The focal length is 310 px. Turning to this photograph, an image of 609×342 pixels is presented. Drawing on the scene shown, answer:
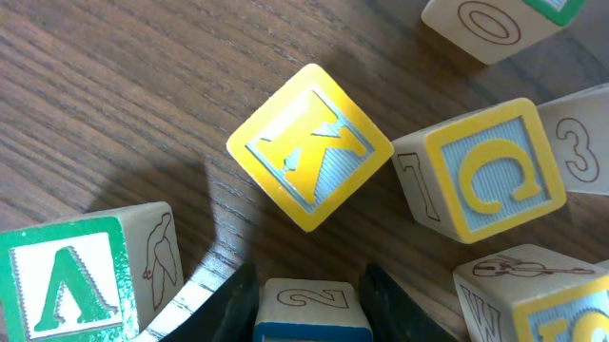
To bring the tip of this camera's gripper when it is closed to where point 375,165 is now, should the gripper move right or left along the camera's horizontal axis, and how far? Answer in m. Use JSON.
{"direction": "right", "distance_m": 0.017}

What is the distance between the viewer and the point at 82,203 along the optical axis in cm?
10.2

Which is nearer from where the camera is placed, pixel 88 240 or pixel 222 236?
pixel 88 240

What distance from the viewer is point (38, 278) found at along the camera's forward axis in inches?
2.83

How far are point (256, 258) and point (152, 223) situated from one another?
35mm

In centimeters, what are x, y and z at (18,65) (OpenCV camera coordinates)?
(-9.4, -3.5, 10.0)

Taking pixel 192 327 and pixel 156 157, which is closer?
pixel 192 327

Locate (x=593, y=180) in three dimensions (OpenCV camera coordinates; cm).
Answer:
(8.4, 0.3, 9.0)

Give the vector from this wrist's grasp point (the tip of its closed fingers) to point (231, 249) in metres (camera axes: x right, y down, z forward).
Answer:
(-0.024, -0.008, 0.008)

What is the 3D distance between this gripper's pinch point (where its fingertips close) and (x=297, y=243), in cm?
1.3

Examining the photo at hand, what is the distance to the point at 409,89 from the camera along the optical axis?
10.5cm

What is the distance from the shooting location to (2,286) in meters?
0.072

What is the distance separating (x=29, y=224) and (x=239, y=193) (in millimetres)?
70

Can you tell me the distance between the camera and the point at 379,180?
105 mm

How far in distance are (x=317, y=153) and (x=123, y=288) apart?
0.056m

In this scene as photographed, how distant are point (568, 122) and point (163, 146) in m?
0.126

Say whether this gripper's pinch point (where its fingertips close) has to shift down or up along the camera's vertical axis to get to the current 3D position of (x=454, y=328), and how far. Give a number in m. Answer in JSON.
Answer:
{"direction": "down", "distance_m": 0.021}

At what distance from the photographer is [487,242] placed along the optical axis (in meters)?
0.107

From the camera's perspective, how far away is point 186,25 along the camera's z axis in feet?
0.334

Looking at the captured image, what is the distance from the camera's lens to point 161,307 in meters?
0.084

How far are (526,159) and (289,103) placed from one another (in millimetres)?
60

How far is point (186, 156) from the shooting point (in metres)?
0.103

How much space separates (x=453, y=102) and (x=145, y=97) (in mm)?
104

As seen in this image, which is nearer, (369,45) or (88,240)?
(88,240)

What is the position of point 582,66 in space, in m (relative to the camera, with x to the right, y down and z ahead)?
(0.096, -0.037, 0.107)
